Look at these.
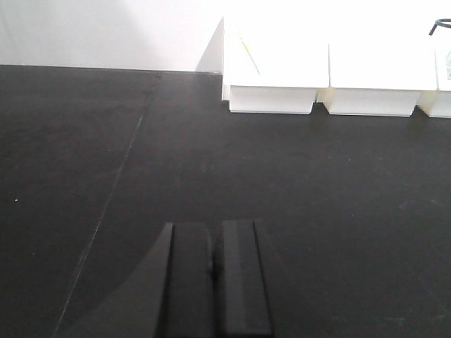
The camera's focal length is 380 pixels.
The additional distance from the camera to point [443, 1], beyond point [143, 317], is 63.7 cm.
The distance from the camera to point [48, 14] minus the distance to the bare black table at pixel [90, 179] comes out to 27.7 cm.
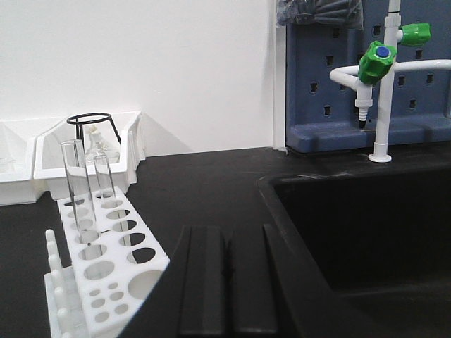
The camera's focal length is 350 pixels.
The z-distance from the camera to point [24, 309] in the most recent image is 37.6 cm.
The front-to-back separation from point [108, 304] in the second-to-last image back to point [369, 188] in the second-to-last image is 35.8 cm.
